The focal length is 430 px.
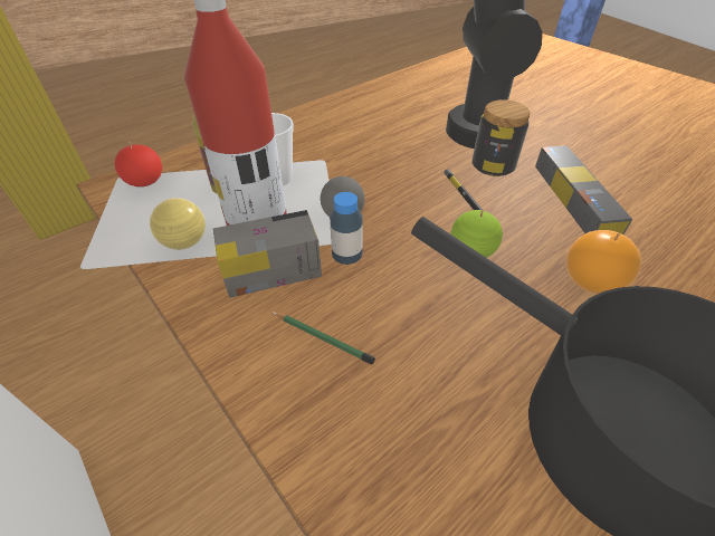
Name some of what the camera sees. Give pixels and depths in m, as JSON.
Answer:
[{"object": "pen", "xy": [461, 190], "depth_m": 0.699}, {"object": "ball", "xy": [177, 223], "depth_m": 0.566}, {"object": "pencil", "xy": [327, 338], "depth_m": 0.497}, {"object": "box", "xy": [267, 252], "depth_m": 0.519}]

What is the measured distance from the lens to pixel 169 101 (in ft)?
8.166

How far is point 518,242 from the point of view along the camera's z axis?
0.624 m

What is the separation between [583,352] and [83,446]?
1.192 m

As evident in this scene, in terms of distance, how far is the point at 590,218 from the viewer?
2.038 feet

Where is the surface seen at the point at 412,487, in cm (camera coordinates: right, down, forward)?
(5.1, 20.1, 39.3)

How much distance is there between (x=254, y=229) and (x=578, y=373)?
412 mm

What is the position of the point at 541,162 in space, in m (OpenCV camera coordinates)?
(0.316, -0.182, 0.741)

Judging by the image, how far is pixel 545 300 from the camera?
0.393m

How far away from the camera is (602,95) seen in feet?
3.170

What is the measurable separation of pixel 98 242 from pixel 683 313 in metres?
0.726

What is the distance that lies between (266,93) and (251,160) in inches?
3.06

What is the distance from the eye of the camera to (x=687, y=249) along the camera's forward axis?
614 millimetres

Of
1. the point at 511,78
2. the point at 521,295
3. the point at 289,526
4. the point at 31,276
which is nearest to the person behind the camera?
the point at 521,295

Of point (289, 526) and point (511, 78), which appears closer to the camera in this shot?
point (511, 78)

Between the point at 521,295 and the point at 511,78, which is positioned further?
the point at 511,78

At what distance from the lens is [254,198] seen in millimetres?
551

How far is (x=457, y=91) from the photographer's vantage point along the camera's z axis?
3.230 ft
